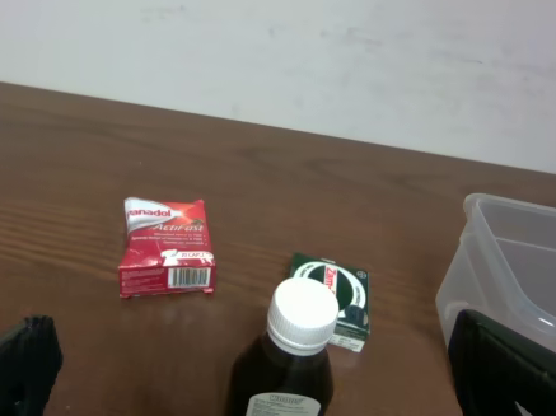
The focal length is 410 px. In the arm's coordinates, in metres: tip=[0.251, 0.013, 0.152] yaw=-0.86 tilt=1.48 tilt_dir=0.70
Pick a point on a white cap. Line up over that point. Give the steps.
White cap: at (302, 316)
Spot straight below the gripper: below the picture
Error right in the picture: about 0.035 m
Error up in the picture: about 0.057 m
Picture right, in the arm's axes = (cos(yaw), sin(yaw)) = (cos(-0.86), sin(-0.86)) = (0.652, -0.758)
Picture up, in the arm's axes = (-sin(yaw), cos(yaw)) = (0.758, 0.652)
Move = error right * picture right + error up * picture up = 0.035 * (0.652, -0.758) + 0.057 * (0.758, 0.652) = (0.066, 0.011) m
New position = tip + move = (0.251, 0.013) + (0.066, 0.011) = (0.317, 0.024) m
Length of the move = sqrt(0.066^2 + 0.011^2) = 0.067 m
Lined up already (within 0.02 m)? 0.067 >= 0.02, so no
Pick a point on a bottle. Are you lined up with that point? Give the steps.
Bottle: at (283, 372)
Spot straight below the gripper: below the picture
Error right in the picture: about 0.032 m
Error up in the picture: about 0.051 m
Picture right, in the arm's axes = (cos(yaw), sin(yaw)) = (cos(-0.86), sin(-0.86)) = (0.652, -0.758)
Picture up, in the arm's axes = (-sin(yaw), cos(yaw)) = (0.758, 0.652)
Move = error right * picture right + error up * picture up = 0.032 * (0.652, -0.758) + 0.051 * (0.758, 0.652) = (0.060, 0.009) m
New position = tip + move = (0.251, 0.013) + (0.060, 0.009) = (0.311, 0.022) m
Length of the move = sqrt(0.060^2 + 0.009^2) = 0.061 m
Lined up (within 0.02 m)? 0.061 >= 0.02, so no
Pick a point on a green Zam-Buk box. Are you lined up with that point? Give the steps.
Green Zam-Buk box: at (345, 280)
Spot straight below the gripper: below the picture
Error right in the picture: about 0.099 m
Error up in the picture: about 0.171 m
Picture right, in the arm's axes = (cos(yaw), sin(yaw)) = (cos(-0.86), sin(-0.86)) = (0.652, -0.758)
Picture up, in the arm's axes = (-sin(yaw), cos(yaw)) = (0.758, 0.652)
Move = error right * picture right + error up * picture up = 0.099 * (0.652, -0.758) + 0.171 * (0.758, 0.652) = (0.194, 0.036) m
New position = tip + move = (0.251, 0.013) + (0.194, 0.036) = (0.445, 0.049) m
Length of the move = sqrt(0.194^2 + 0.036^2) = 0.197 m
Lined up (within 0.02 m)? 0.197 >= 0.02, so no
